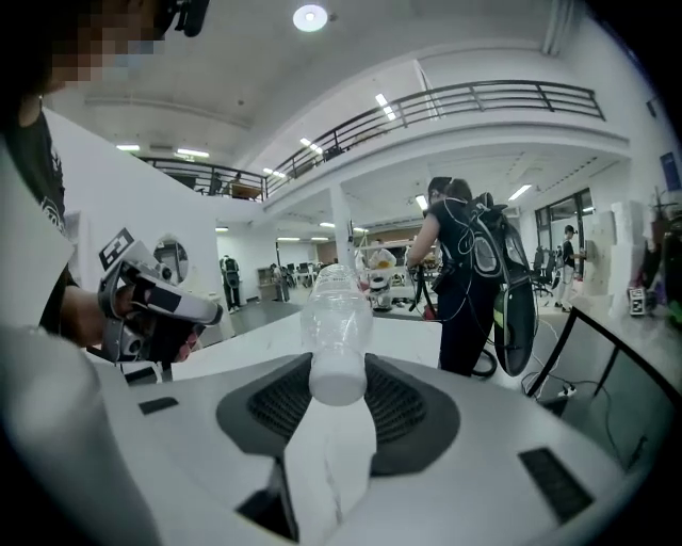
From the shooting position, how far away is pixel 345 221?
2.697 metres

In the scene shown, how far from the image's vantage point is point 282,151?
522.3 cm

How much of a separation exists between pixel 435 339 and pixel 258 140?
6481 millimetres

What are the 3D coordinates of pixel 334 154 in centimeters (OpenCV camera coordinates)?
(-12.9, -255.1, 288.6)

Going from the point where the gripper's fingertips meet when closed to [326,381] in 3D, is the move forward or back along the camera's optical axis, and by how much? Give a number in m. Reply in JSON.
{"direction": "back", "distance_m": 0.022}

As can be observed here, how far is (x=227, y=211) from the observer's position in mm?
3246

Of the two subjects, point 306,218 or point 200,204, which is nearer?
point 200,204

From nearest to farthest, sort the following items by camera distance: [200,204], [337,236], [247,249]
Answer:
[200,204]
[337,236]
[247,249]

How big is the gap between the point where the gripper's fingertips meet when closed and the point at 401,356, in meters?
0.365

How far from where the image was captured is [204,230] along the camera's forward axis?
5.705 ft

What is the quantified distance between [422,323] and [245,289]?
5203 mm

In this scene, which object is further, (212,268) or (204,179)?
(204,179)

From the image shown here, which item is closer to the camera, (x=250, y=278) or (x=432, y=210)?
(x=432, y=210)

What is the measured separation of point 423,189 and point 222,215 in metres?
4.778

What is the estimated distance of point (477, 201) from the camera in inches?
24.24

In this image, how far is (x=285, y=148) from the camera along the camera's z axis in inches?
199.64

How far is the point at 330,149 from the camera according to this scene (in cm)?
288.6

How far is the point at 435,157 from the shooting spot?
187.2cm

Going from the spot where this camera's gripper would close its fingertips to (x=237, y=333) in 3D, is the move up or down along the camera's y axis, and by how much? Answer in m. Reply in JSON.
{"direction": "down", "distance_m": 0.898}

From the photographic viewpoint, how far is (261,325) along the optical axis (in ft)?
8.712

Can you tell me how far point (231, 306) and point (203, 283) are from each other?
2.496m

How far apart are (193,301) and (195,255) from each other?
2.286m

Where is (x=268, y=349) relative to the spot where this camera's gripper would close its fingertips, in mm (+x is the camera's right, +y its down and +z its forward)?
(-237, 193, 384)

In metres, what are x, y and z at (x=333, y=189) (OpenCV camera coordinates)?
(-0.132, -1.586, 2.720)

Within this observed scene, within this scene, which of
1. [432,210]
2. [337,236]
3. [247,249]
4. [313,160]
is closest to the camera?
[432,210]

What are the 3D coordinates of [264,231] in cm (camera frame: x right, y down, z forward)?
(-268.3, -157.9, 531.4)

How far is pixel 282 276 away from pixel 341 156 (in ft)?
13.296
